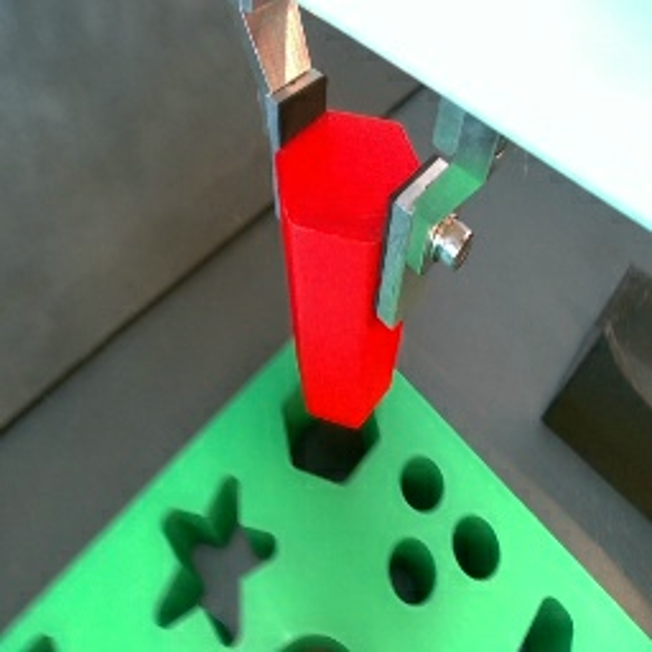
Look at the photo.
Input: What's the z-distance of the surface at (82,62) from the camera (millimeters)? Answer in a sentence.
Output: Along the camera's viewing axis, the surface at (82,62) is 265 mm out.
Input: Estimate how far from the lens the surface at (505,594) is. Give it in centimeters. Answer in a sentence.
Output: The camera sees the surface at (505,594) at a depth of 17.2 cm.
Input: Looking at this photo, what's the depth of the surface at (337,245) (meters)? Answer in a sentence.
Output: The z-distance from the camera to the surface at (337,245) is 0.120 m.
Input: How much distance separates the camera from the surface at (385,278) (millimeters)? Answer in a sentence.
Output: Looking through the camera, the surface at (385,278) is about 122 mm away.
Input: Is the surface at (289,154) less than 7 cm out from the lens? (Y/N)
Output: N.
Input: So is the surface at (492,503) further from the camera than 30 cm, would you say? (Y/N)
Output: N.
